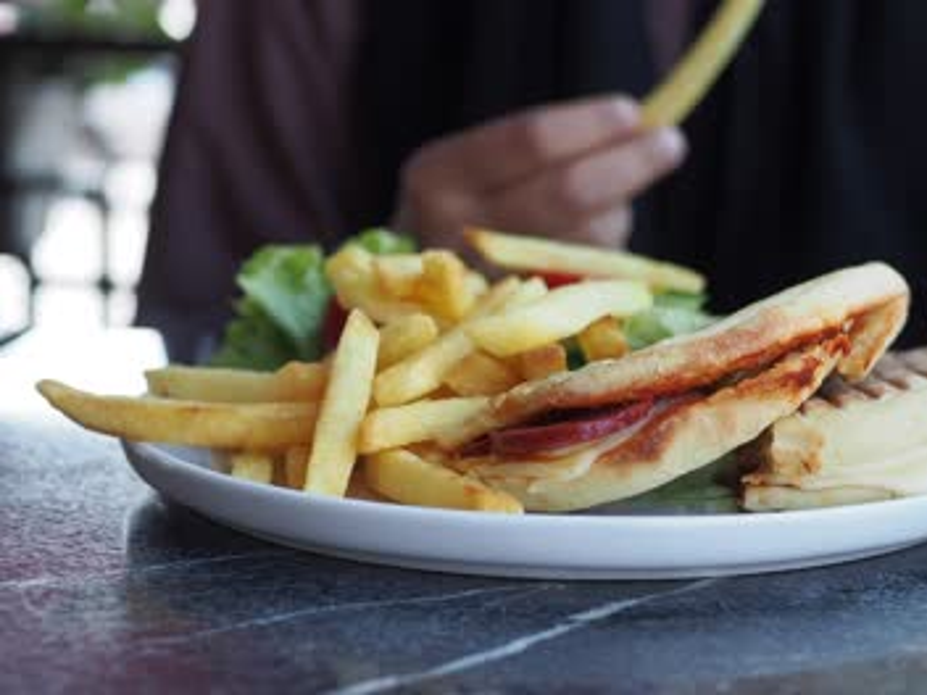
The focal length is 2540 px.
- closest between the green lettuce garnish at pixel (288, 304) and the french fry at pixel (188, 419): The french fry
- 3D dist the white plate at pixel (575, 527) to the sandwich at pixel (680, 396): 54 mm
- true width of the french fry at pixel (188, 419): 12 mm
